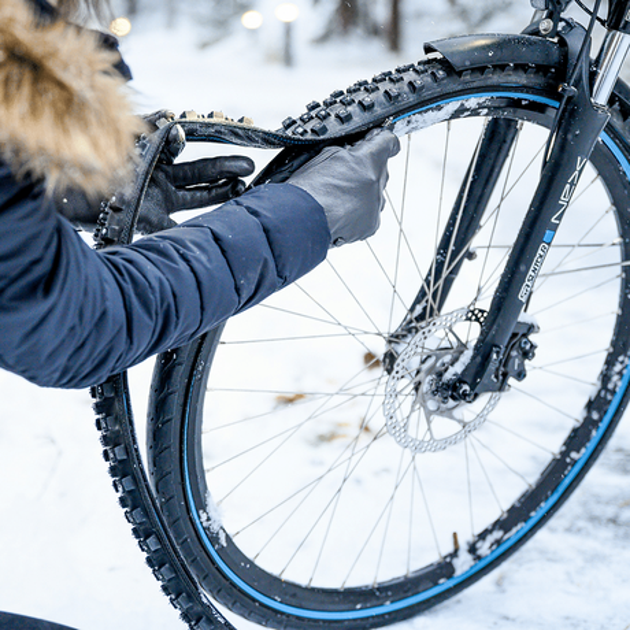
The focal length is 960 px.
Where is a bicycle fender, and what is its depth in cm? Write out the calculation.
Pixel: (497, 51)
Endpoints: (425, 49), (564, 52)
Span in the image = √((564 − 425)² + (52 − 49)²) = 139 px
True span ≈ 14.4 cm
Distance from the camera = focal length × true span / span in the image = 960 × 14.4 / 139 = 99.5 cm
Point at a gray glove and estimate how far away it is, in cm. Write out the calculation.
Pixel: (351, 184)
Endpoints: (330, 243), (373, 129)
Span in the image = √((373 − 330)² + (243 − 129)²) = 122 px
True span ≈ 11.4 cm
Distance from the camera = focal length × true span / span in the image = 960 × 11.4 / 122 = 89.7 cm
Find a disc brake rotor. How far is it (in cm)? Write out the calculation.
Pixel: (423, 393)
Endpoints: (422, 452), (444, 315)
Span in the image = √((444 − 422)² + (452 − 315)²) = 139 px
True span ≈ 17.0 cm
Distance from the camera = focal length × true span / span in the image = 960 × 17.0 / 139 = 117.4 cm
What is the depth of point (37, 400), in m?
1.535
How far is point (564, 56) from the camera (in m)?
1.031
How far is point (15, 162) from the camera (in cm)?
67.6
